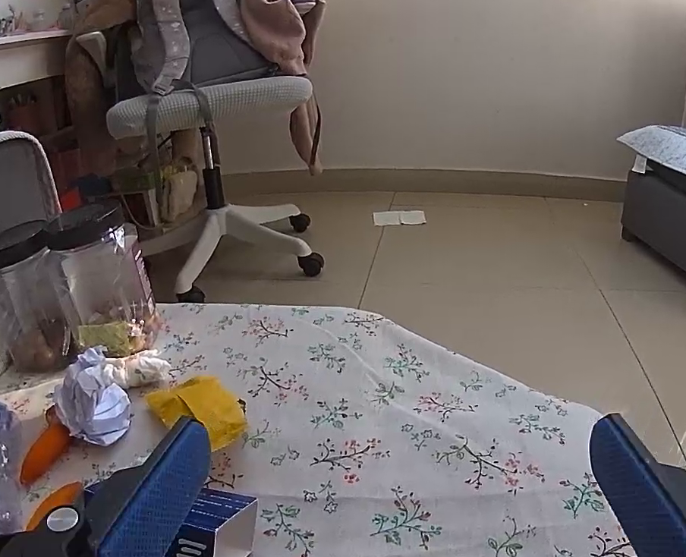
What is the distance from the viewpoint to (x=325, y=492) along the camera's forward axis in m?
0.311

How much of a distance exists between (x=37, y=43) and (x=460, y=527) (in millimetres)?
1306

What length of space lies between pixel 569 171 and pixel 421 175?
23.12 inches

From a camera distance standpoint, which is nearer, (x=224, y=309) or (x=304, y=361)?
(x=304, y=361)

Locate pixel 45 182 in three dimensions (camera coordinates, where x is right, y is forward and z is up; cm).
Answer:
(-42.9, 56.2, 13.7)

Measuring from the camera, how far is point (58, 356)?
470 millimetres

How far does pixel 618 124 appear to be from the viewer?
150.4 centimetres

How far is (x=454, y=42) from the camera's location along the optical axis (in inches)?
59.89

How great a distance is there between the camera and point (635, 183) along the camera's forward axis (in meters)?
1.173

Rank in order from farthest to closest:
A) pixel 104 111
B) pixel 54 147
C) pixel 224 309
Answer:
1. pixel 54 147
2. pixel 104 111
3. pixel 224 309

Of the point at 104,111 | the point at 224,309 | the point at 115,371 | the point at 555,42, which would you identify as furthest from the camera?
the point at 555,42

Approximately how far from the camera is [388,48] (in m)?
1.583

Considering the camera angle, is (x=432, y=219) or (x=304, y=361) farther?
(x=432, y=219)

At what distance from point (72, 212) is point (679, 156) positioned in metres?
1.293

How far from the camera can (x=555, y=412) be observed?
361 millimetres

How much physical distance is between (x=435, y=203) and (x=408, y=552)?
1.477m

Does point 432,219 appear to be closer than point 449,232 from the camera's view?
No

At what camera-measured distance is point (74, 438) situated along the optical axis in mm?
369

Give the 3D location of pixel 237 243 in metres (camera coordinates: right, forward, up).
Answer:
(-0.326, 1.422, 0.107)

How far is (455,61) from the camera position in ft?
5.100

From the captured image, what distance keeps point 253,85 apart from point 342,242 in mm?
574

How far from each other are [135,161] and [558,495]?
4.576 feet

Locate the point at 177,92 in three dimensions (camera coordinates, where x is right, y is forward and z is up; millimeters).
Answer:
(-356, 887, 387)
